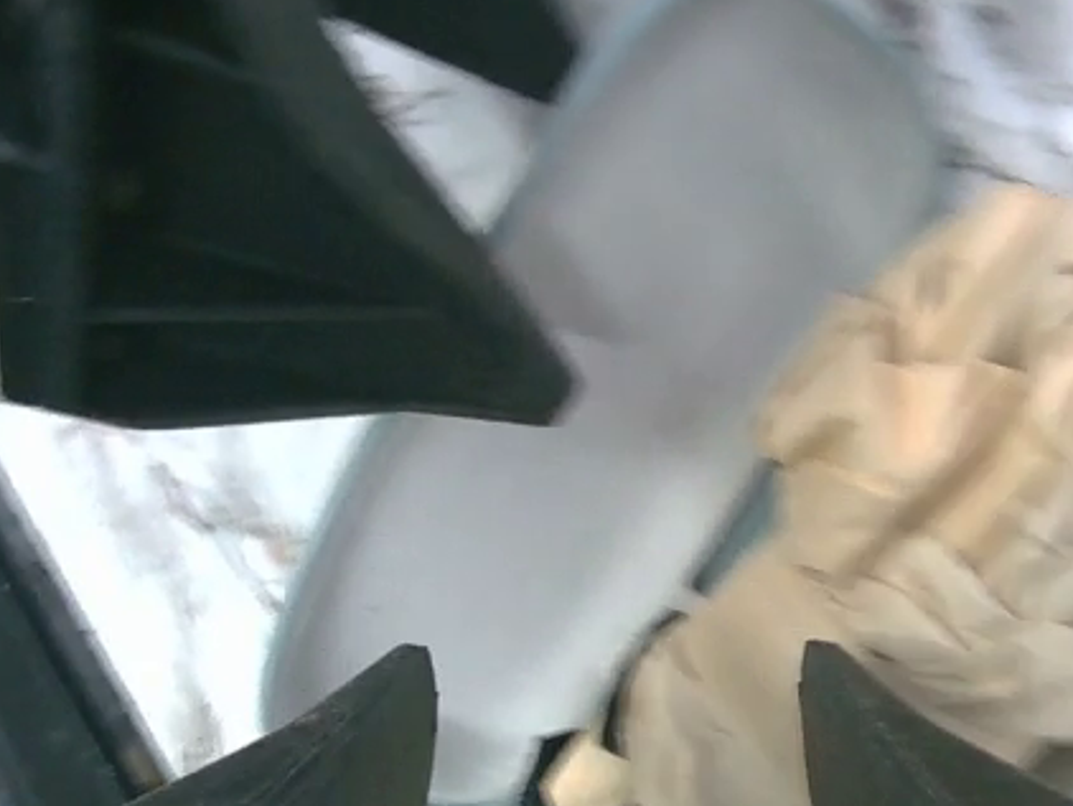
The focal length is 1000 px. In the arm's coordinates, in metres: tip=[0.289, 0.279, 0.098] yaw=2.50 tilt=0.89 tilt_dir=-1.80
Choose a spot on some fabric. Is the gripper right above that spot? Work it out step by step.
Fabric: at (1053, 464)
Spot straight below the gripper: (705, 630)
Offset right in the image ≈ 0.059 m
Offset up in the image ≈ 0.029 m
Image right, in the arm's axes = (cos(yaw), sin(yaw)) = (cos(2.50), sin(2.50)) = (-0.801, 0.598)
Image up, in the arm's axes = (-sin(yaw), cos(yaw)) = (-0.598, -0.801)
Move = offset right · image right + offset up · image up = 0.059 · (-0.801, 0.598) + 0.029 · (-0.598, -0.801) = (-0.065, 0.012) m
New position = tip + move = (0.289, 0.279) + (-0.065, 0.012) = (0.224, 0.291) m
Length of the move = √((-0.065)² + 0.012²) = 0.066 m
Lined up (within 0.02 m)? 0.066 ≥ 0.02, so no
